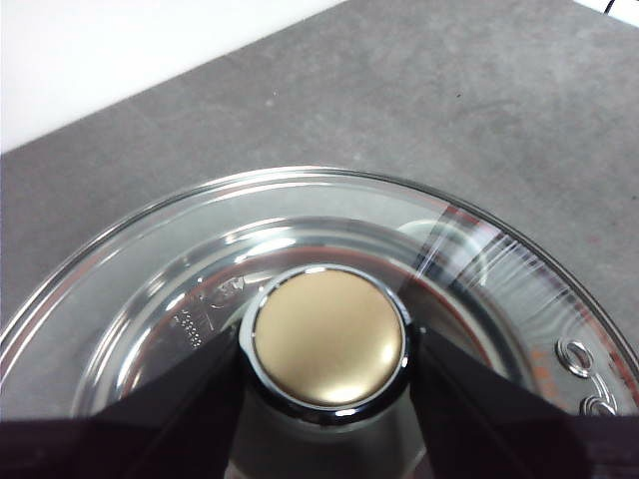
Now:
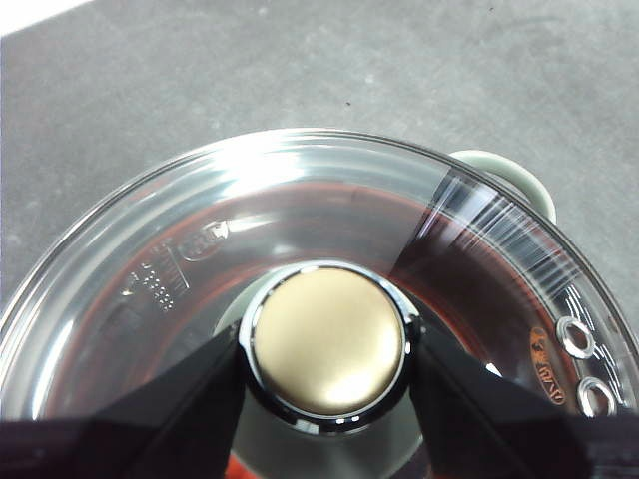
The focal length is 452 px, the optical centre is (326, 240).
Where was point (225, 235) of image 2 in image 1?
[241, 287]
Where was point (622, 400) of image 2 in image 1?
hidden
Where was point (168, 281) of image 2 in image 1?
[198, 324]
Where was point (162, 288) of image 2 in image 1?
[194, 329]
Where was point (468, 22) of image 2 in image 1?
[439, 107]
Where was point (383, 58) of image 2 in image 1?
[369, 139]
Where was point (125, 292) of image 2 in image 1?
[169, 328]
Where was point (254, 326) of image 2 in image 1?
moved
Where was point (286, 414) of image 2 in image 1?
moved
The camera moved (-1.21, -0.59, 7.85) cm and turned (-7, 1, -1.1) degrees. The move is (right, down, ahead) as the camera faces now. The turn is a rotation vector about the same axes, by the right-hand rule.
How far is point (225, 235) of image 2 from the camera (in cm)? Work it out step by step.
Same point in image 1: (241, 287)
Lens distortion: small
Corrected for the turn = (241, 287) rotated by (7, -1, 1.1) degrees = (233, 230)
Disparity in x = 233 - 225 = 8 px, too small to triangulate
Depth by eye: about 22.4 cm
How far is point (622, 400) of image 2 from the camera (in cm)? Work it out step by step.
Same point in image 1: hidden, so can't triangulate
Depth by eye: about 17.4 cm
